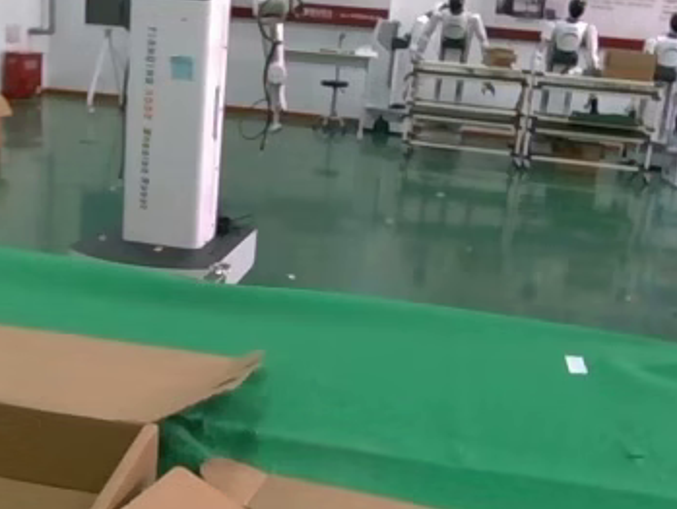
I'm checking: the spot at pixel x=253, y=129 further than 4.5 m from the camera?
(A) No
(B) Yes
B
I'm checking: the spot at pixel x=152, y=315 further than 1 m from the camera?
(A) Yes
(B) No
B
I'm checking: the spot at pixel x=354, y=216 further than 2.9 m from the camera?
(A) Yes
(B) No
A
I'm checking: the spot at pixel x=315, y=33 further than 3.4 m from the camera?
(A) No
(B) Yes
B
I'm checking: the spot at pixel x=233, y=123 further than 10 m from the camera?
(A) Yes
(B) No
B
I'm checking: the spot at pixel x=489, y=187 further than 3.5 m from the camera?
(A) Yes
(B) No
A
